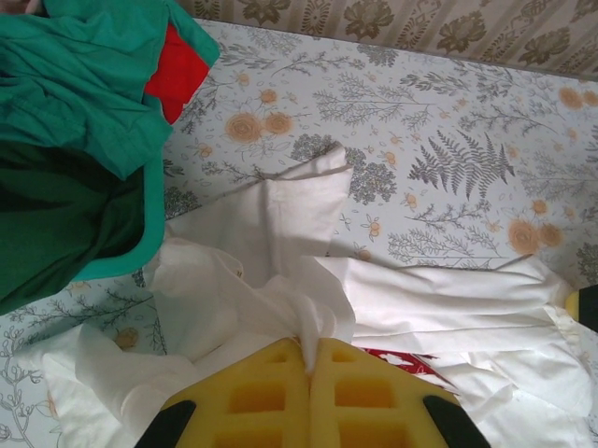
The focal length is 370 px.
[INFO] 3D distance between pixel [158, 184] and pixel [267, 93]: 22 centimeters.
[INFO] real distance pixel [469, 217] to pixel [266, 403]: 43 centimeters.
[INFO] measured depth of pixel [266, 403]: 7 centimeters.
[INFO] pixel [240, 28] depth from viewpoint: 46 centimeters.
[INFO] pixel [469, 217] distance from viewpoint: 44 centimeters.
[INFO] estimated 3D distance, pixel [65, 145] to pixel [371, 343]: 30 centimeters.
